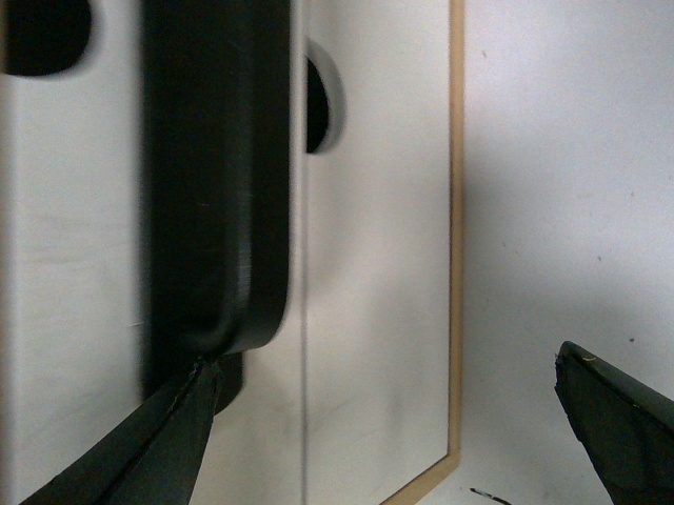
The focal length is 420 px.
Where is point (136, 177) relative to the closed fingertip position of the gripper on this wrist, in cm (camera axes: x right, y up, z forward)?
(-5.9, 4.2, 0.2)

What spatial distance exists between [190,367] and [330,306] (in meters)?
0.079

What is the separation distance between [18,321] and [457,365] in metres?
0.206

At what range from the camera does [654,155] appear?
17.9cm

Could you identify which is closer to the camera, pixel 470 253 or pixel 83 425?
pixel 83 425

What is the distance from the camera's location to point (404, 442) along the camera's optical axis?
0.200 metres

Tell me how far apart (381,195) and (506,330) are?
0.337ft

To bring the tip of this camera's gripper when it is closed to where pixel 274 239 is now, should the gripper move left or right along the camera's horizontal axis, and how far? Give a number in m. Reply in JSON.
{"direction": "left", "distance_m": 0.023}

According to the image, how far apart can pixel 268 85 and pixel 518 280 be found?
173mm

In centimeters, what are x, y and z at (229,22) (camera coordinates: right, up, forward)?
(-2.3, 5.1, 9.0)

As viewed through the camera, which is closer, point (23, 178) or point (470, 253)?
point (23, 178)

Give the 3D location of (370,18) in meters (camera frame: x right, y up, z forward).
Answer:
(0.014, 0.103, 0.178)

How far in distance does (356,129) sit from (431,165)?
59 mm

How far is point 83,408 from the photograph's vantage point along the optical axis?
9.4cm

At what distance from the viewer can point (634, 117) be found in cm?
18.4

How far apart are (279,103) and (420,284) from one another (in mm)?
136

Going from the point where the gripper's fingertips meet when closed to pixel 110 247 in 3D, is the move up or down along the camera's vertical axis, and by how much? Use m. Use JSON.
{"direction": "up", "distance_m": 0.024}

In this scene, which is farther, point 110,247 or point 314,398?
point 314,398

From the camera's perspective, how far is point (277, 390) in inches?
5.65

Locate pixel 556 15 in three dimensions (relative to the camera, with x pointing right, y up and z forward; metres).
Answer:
(0.109, 0.121, 0.206)

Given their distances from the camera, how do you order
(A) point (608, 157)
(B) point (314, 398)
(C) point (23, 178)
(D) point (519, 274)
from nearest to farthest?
(C) point (23, 178) → (B) point (314, 398) → (A) point (608, 157) → (D) point (519, 274)

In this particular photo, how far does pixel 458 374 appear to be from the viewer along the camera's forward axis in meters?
0.237

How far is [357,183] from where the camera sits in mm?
174

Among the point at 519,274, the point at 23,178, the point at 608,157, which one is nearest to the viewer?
the point at 23,178

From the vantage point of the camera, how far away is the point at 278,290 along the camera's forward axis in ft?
0.323

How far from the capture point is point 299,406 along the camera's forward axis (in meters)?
0.151

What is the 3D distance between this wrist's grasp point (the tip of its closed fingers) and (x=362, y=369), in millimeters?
79
